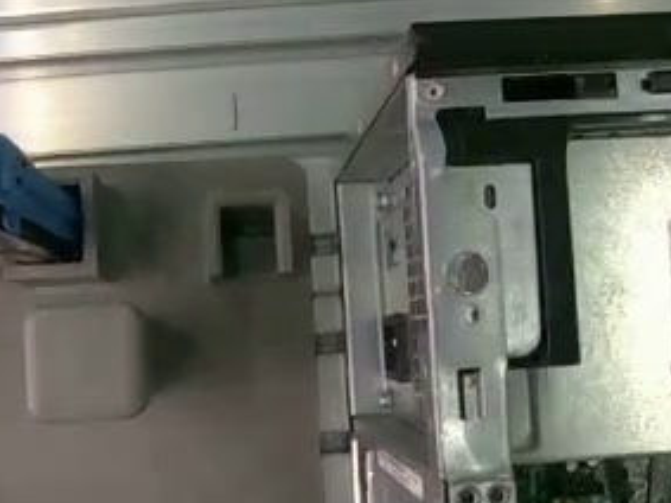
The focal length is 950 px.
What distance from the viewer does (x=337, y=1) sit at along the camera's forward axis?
391mm

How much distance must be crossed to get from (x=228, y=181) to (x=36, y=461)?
13.3cm

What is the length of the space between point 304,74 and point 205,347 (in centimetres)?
11.8

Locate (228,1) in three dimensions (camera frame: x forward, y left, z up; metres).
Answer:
(0.386, 0.044, 0.102)

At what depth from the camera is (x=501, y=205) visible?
215mm

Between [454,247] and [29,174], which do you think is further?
[29,174]

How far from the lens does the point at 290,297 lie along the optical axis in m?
0.373

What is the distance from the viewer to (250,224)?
0.350 metres

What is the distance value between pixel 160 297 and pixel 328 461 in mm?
93

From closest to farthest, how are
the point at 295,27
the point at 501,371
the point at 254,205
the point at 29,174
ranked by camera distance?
the point at 501,371, the point at 29,174, the point at 254,205, the point at 295,27

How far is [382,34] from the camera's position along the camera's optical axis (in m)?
0.392

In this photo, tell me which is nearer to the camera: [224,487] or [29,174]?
[29,174]

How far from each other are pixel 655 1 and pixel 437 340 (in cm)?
25.6

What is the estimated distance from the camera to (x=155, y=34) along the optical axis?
38.2 centimetres

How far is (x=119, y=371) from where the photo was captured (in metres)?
0.226

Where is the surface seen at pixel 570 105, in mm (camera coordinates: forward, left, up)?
(221, -53, 33)

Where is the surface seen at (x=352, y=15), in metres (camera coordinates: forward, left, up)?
(0.391, -0.006, 0.096)

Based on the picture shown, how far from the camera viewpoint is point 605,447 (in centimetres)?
22.5

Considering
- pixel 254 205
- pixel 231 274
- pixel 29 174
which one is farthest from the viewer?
pixel 231 274

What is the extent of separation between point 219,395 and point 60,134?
0.123 metres

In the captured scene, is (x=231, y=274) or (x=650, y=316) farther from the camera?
(x=231, y=274)

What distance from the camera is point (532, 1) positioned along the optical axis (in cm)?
40.0
